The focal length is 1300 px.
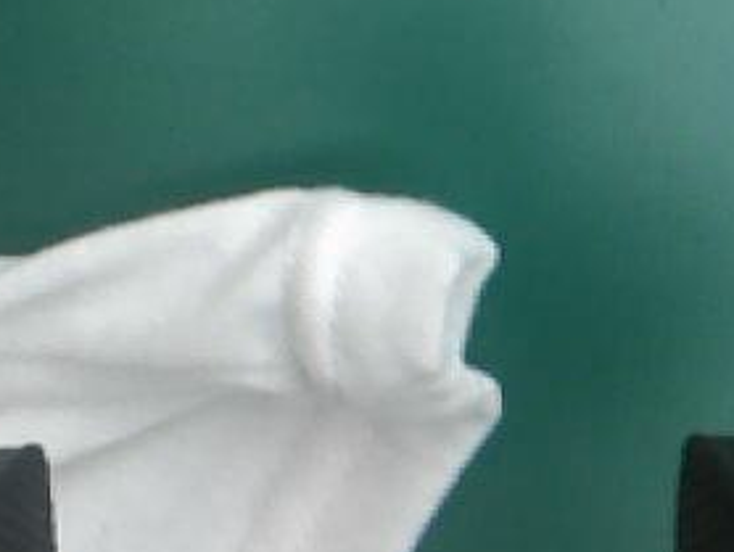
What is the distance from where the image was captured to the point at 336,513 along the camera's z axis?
0.173m

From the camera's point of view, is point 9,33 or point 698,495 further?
point 9,33

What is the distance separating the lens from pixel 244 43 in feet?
0.534

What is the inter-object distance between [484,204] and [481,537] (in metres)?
0.044

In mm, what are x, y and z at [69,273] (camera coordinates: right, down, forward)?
(-38, 0, 168)

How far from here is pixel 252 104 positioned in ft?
0.538

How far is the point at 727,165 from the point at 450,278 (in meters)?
0.037

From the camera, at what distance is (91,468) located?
17.3cm

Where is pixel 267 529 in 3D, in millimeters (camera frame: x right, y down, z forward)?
(-13, 33, 174)

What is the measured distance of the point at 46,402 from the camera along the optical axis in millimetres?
172

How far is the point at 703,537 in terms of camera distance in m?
0.113

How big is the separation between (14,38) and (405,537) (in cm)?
8.2

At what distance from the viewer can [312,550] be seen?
0.572 ft

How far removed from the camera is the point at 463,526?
17.3cm

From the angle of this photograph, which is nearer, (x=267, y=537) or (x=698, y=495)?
(x=698, y=495)

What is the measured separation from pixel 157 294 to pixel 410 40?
46 millimetres

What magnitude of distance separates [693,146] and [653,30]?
1.5 centimetres

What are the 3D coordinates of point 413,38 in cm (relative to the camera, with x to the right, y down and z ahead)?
(0.6, -3.0, 16.1)

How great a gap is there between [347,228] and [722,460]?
6.6 cm

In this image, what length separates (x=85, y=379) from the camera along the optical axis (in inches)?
6.74

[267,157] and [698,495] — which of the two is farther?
[267,157]
